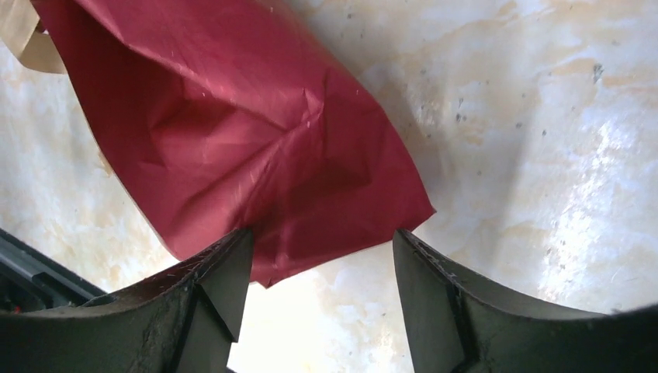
Distance of the red paper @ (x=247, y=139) from the lens?
A. 15.4 cm
B. 9.2 cm
Answer: A.
Am I to the right of the red paper, meaning I should slide left?
A. Yes
B. No
Answer: A.
how much do we shift the wrist sideways to center the fingers on the tan ribbon
A. left 17.6 cm
B. right 17.6 cm
Answer: A.
From the fingertips, how far forward (along the gripper axis) is the tan ribbon?
A. 11.5 cm
B. 19.7 cm
Answer: A.
